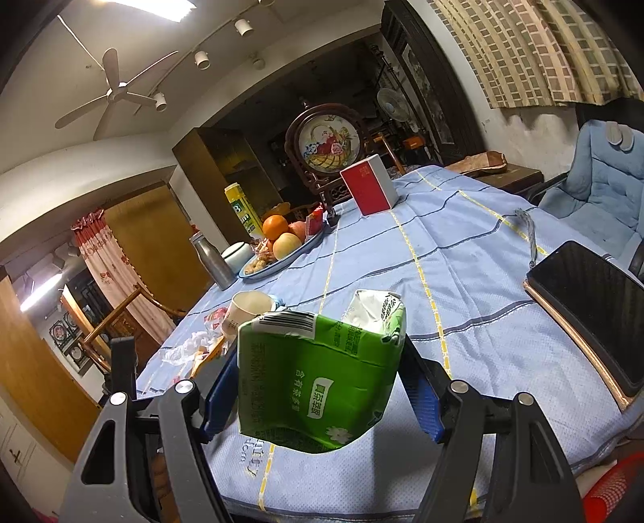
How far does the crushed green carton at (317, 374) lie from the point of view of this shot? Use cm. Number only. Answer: 8.9
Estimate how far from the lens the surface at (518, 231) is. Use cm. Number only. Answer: 24.9
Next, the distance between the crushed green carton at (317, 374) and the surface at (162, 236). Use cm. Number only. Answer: 269.8
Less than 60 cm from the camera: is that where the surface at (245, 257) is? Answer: no
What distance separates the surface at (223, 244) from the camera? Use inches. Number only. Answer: 108.5
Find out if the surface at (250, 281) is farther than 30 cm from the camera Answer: yes
